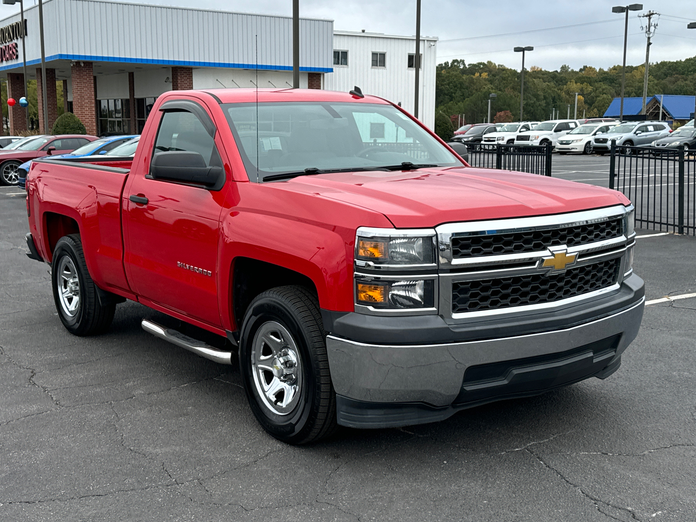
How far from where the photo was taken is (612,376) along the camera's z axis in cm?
557

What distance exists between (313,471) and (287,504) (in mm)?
381

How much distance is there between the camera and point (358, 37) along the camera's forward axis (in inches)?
1883

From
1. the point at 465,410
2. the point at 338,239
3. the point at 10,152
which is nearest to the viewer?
the point at 338,239

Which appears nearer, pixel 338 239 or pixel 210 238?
pixel 338 239

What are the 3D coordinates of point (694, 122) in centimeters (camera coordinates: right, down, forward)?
(2634, -1057, 6016)

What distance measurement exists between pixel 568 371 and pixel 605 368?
1.55 ft

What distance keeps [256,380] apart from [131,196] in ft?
6.02

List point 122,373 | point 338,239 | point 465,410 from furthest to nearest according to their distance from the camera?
point 122,373 → point 465,410 → point 338,239

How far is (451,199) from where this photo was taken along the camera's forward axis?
3975 millimetres

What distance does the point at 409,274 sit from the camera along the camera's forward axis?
12.2 feet

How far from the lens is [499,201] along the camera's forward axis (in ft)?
13.1

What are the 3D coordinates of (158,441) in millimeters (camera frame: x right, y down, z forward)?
(-1080, 1028, 4463)

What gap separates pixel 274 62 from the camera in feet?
133

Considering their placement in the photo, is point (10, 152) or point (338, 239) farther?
point (10, 152)

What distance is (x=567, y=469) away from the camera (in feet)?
13.4

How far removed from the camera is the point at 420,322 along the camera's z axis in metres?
3.73

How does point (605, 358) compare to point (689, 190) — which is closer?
point (605, 358)

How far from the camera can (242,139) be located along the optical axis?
4875 mm

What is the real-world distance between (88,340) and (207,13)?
114ft

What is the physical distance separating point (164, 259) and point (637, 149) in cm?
1051

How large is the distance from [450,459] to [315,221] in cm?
146

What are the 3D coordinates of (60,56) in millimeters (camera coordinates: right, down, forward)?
(-13054, -9300, 35385)
